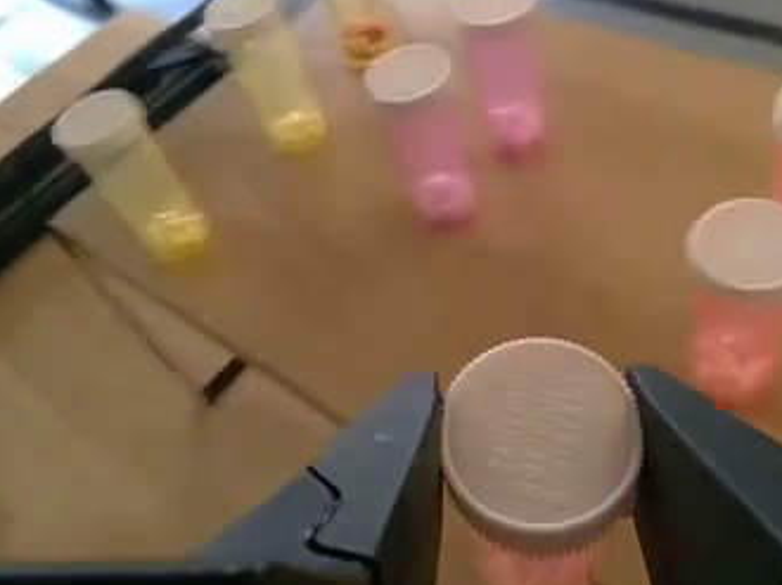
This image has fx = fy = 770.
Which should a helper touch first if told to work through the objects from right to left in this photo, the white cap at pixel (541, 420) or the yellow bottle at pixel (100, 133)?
The white cap

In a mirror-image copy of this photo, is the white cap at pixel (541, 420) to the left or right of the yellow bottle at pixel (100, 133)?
Left

